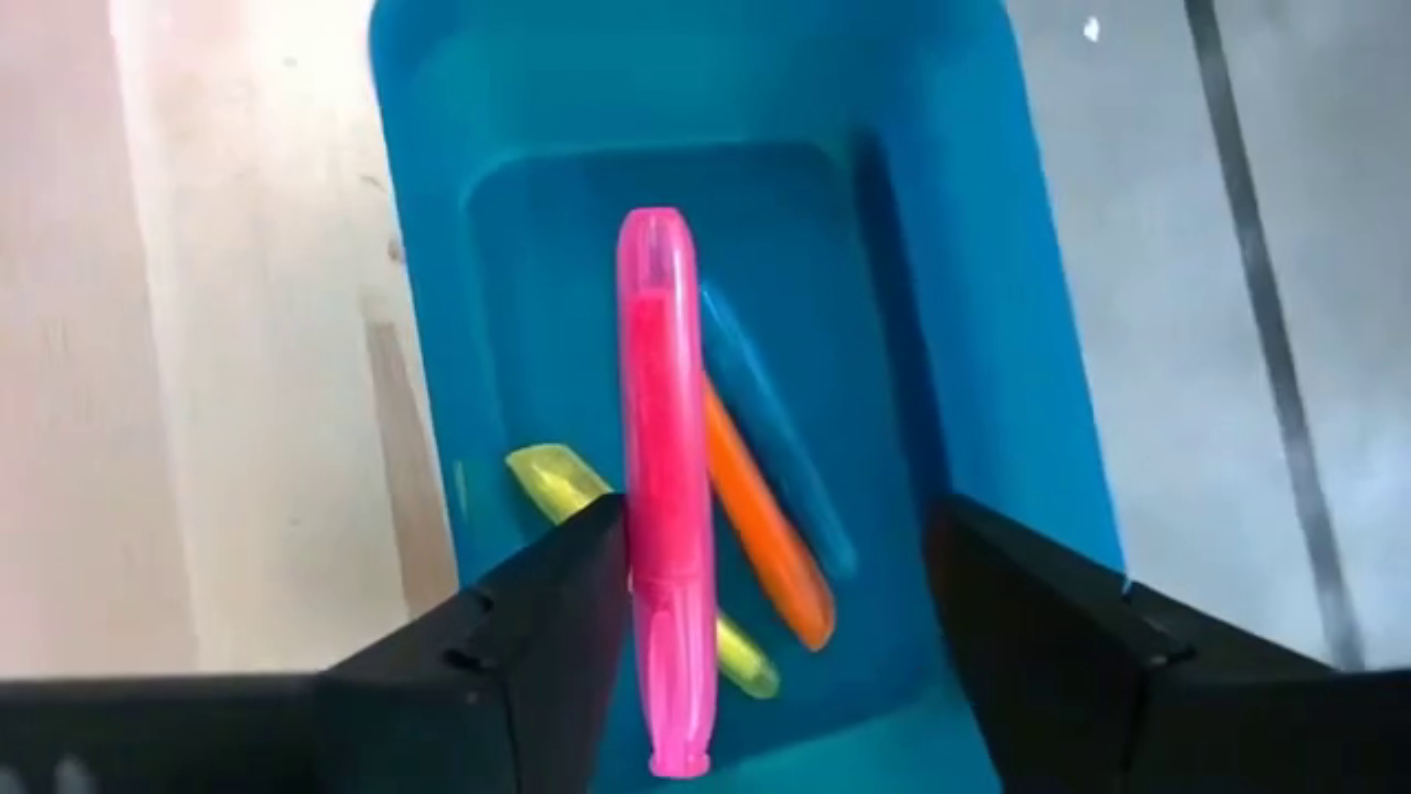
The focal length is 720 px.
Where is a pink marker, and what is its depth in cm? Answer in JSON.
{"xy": [658, 486], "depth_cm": 10.5}
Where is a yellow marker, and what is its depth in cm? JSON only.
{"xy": [565, 490], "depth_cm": 17.1}
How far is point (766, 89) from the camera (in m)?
0.183
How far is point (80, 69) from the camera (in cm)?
16.4
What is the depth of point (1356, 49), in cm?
28.4
